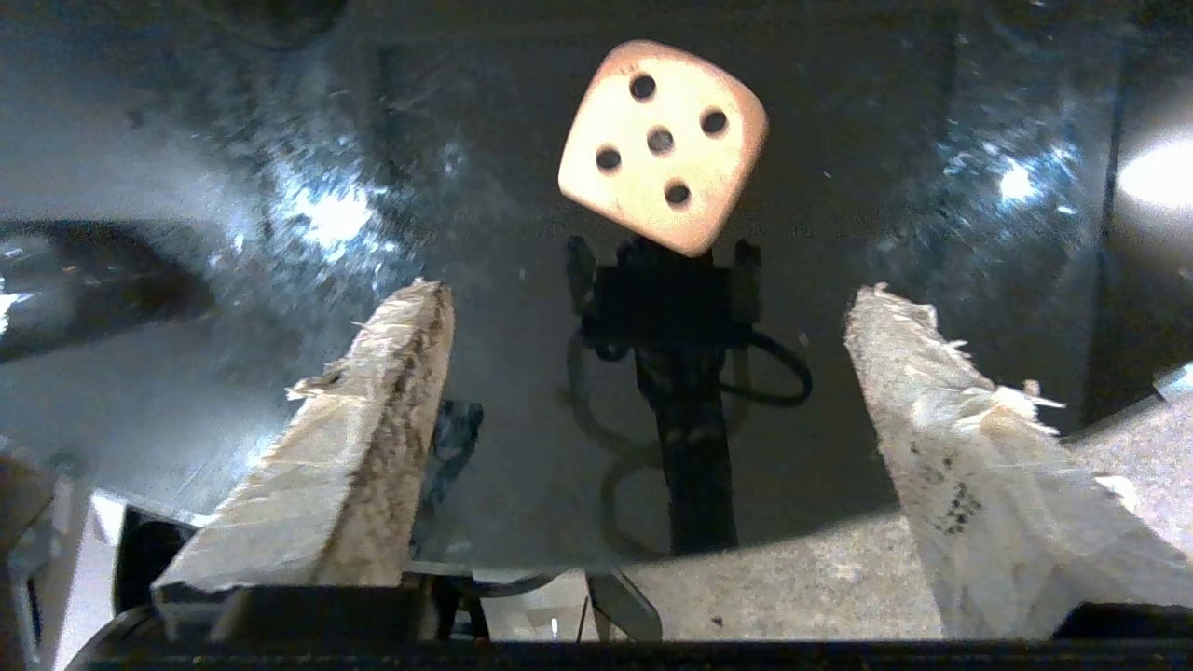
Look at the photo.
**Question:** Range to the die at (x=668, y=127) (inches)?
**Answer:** 6.7 inches

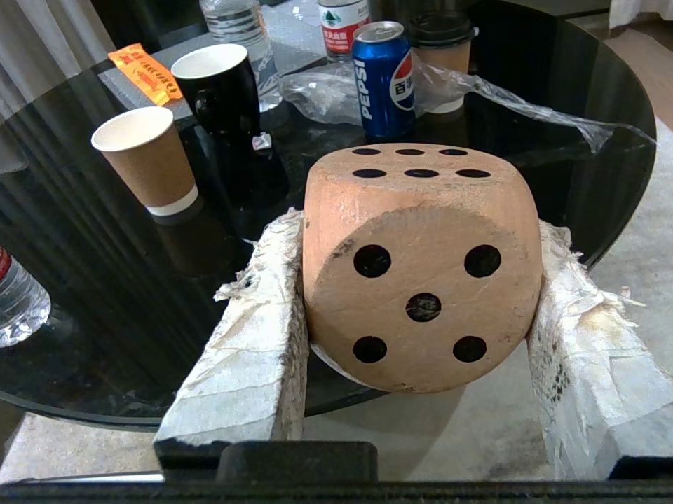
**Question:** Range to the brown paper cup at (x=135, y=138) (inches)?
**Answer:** 17.4 inches

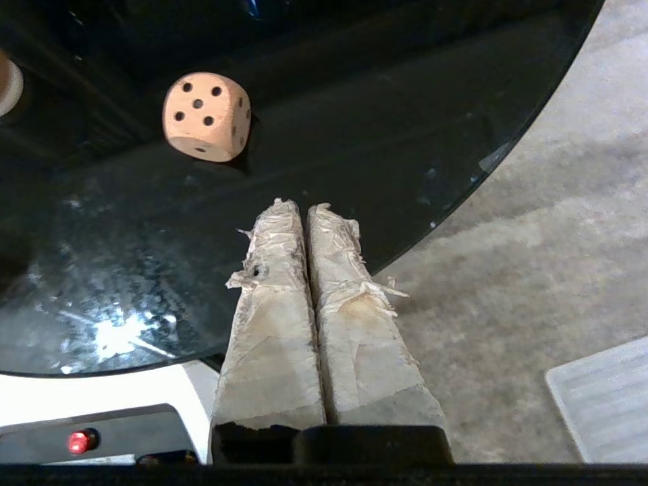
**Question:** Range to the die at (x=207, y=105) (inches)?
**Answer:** 12.0 inches

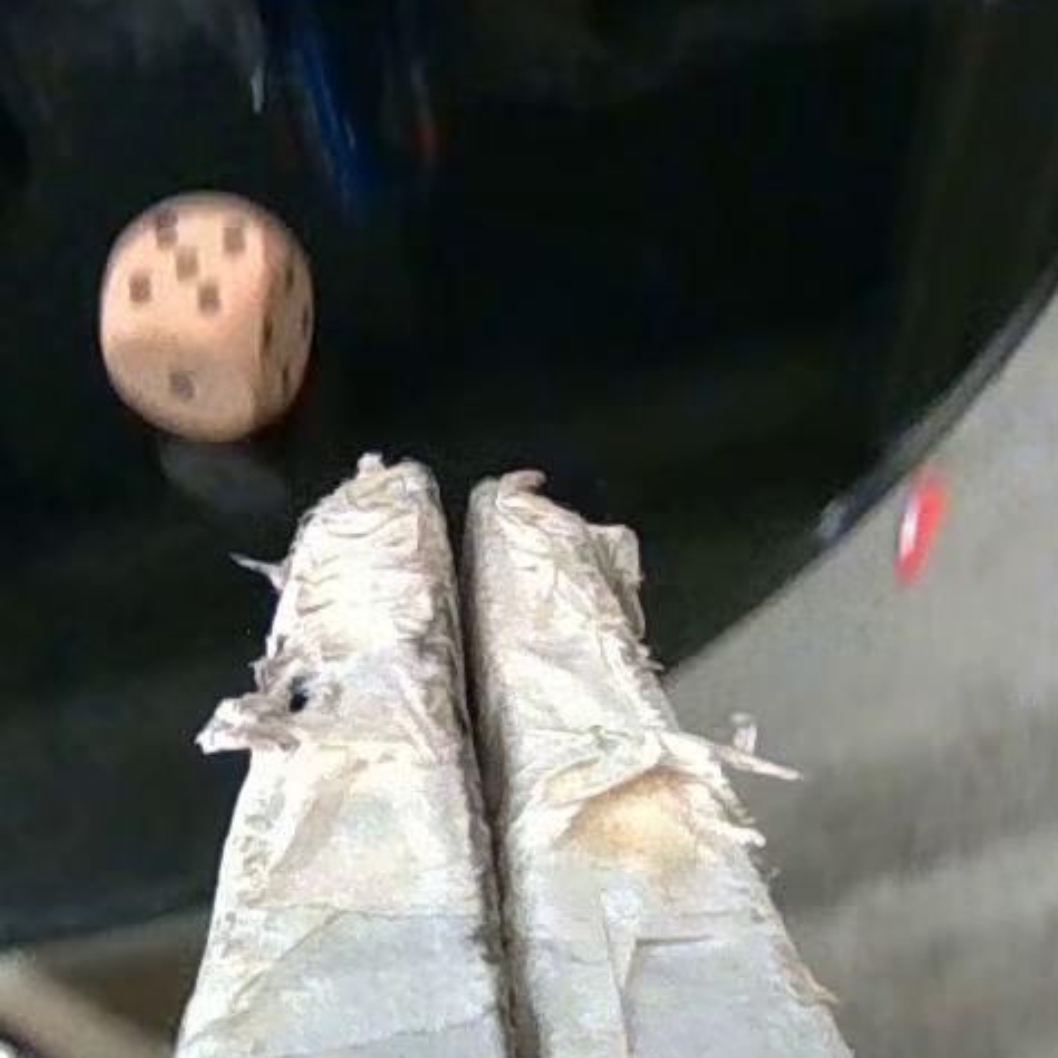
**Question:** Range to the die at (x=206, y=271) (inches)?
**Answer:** 16.5 inches

